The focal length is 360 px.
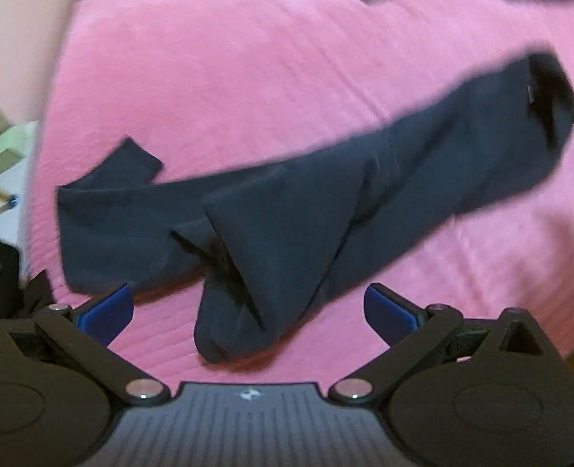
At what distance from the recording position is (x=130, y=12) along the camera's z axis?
73.9 cm

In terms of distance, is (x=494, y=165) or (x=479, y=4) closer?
(x=494, y=165)

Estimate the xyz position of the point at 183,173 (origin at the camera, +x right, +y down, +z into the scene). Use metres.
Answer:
(-0.138, -0.079, 0.454)

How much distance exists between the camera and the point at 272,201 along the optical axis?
31.5 centimetres

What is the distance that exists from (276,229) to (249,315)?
87mm

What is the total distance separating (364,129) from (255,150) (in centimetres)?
14.4

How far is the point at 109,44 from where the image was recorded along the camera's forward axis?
0.676 m

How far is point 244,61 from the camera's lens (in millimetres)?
541

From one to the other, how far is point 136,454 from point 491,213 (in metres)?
0.402

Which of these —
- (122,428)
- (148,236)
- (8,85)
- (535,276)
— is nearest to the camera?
(122,428)

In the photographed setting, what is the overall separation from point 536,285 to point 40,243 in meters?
0.663

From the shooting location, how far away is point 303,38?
544mm

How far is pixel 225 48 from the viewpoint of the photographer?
56.7 cm

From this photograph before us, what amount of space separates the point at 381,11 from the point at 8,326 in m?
0.704

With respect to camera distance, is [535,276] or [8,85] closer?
[535,276]

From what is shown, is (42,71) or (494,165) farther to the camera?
(42,71)

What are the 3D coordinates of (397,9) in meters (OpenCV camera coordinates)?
(0.219, -0.414, 0.550)

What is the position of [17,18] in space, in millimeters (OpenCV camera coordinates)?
(-721, -575, 616)

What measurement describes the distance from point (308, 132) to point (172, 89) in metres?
0.263

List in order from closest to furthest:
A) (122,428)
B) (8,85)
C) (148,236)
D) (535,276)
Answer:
(122,428) → (535,276) → (148,236) → (8,85)

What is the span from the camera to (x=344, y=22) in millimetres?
551

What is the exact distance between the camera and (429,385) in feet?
0.207

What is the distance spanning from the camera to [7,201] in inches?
19.67
